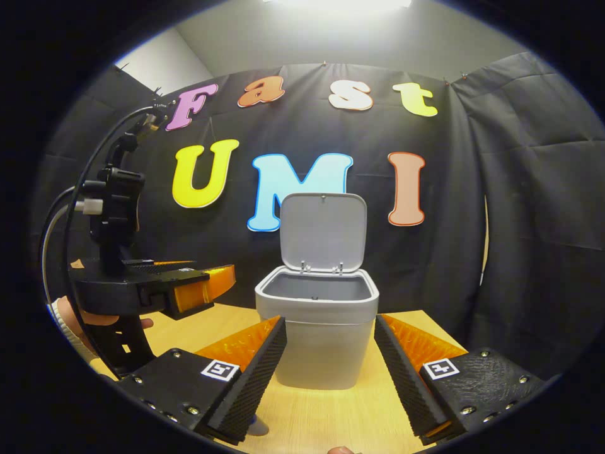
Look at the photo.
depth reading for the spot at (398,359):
75 millimetres
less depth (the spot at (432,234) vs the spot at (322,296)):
The spot at (322,296)
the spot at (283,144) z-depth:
662 millimetres
